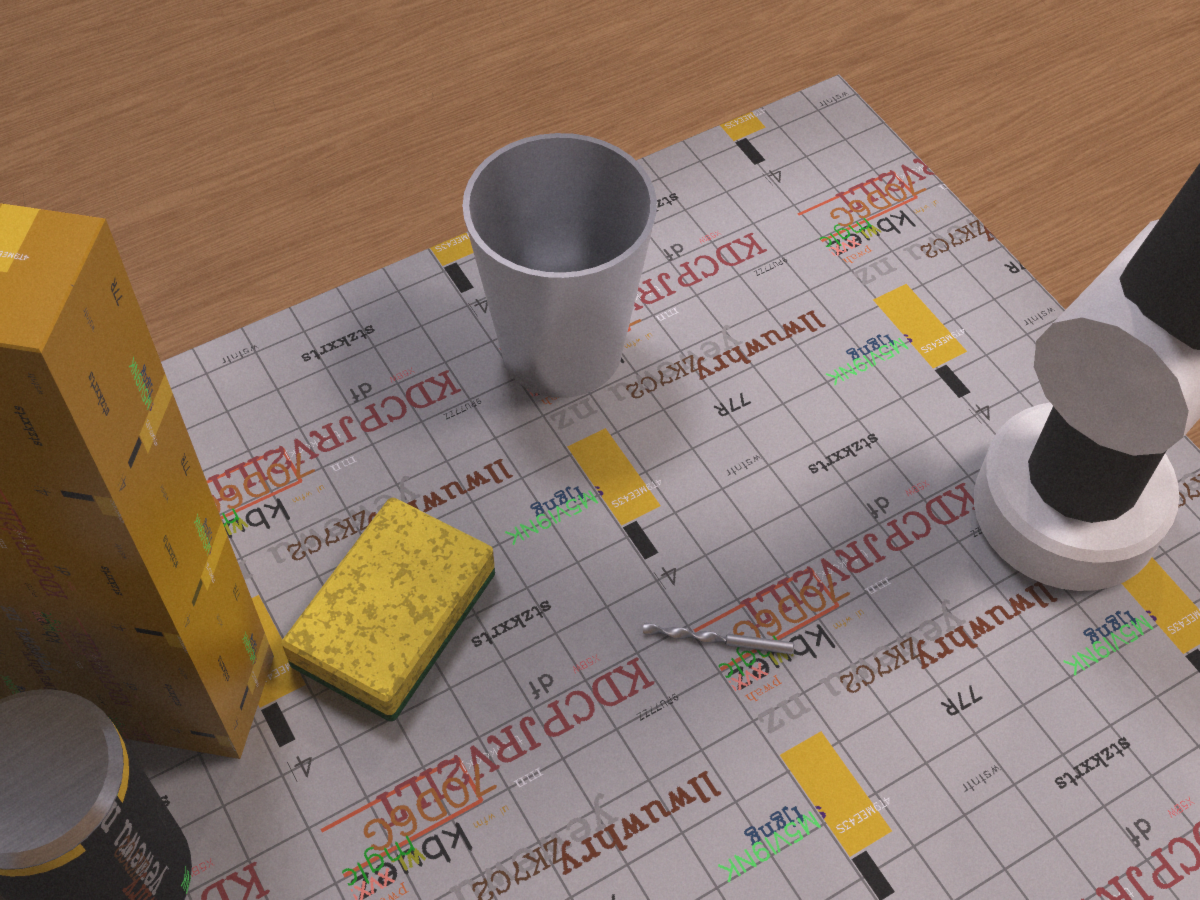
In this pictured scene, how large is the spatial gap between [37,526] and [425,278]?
13.42 inches

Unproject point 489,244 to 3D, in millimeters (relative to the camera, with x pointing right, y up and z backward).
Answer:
(-54, 100, -733)

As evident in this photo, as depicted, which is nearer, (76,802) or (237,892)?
(76,802)

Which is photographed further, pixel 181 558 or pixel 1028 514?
pixel 1028 514

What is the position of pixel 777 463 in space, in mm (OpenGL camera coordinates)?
(88, -7, -748)

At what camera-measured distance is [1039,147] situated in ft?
5.86

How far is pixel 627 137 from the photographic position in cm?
178.6

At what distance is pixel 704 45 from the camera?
73.83 inches

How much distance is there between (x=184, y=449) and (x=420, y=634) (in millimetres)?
169

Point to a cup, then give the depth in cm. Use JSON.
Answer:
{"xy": [562, 230], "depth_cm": 76.0}

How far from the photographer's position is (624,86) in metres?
1.83

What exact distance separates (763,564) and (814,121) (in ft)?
0.98

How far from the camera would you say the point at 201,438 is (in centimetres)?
75.2

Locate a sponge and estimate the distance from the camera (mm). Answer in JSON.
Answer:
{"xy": [390, 608], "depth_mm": 674}

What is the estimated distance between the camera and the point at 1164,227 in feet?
1.83

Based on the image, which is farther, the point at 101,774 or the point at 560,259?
the point at 560,259

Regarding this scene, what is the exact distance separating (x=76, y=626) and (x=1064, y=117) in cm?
152.7

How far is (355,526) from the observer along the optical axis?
2.379ft

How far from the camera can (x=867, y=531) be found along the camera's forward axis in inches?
28.61
